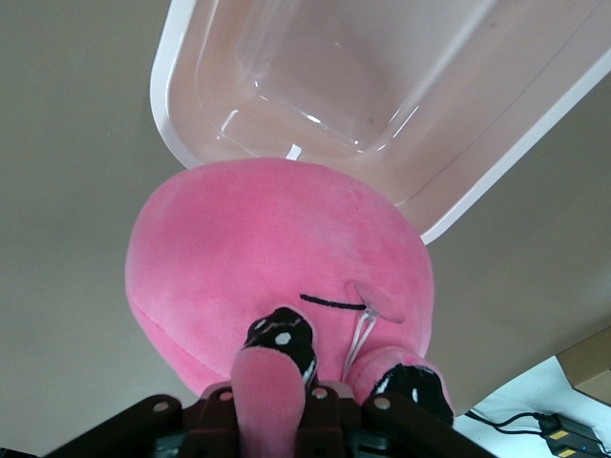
For the surface at <315, 408> and the surface at <60, 93>, which is farther from the camera? the surface at <60, 93>
For the surface at <383, 26> and the surface at <407, 413>, which is farther from the camera? the surface at <383, 26>
For the surface at <111, 400> and the surface at <72, 90>, which is farther from the camera? the surface at <111, 400>
Estimate, in the real 3D scene, the distance from the surface at <111, 400> to the surface at <60, 93>. (in centimetres) A rough figure will do. Spell it out. sixty-two centimetres
Find the distance between the surface at <403, 39> and the camera. (in centimetres) A rough figure will do. Spell it out. thirty-three centimetres
